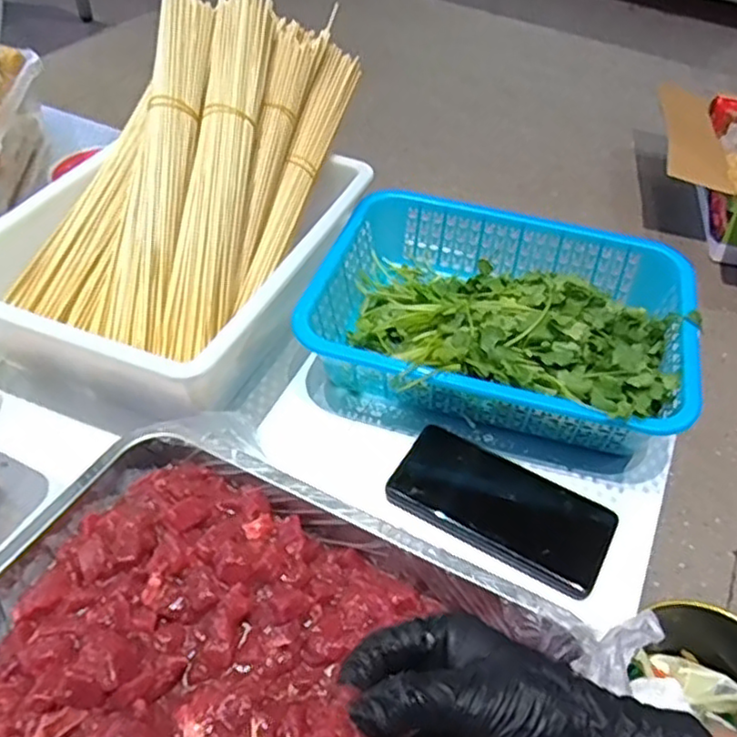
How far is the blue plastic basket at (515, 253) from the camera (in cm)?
60.2
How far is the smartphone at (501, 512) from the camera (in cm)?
51.1
